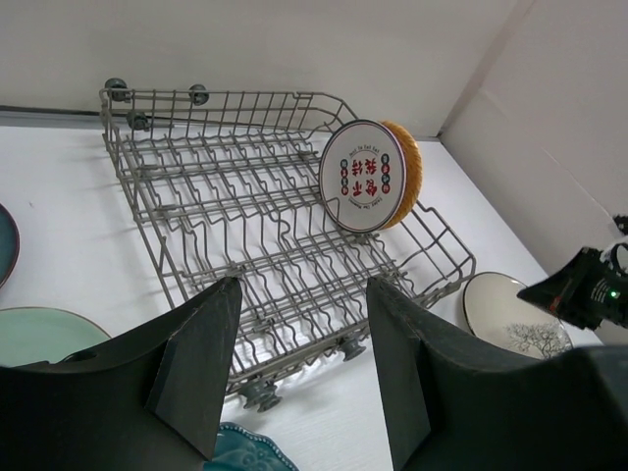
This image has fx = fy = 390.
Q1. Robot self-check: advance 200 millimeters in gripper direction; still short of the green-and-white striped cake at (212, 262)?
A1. I can't see the green-and-white striped cake here.

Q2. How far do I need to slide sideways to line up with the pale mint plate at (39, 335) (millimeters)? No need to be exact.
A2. 274 millimeters to the left, more or less.

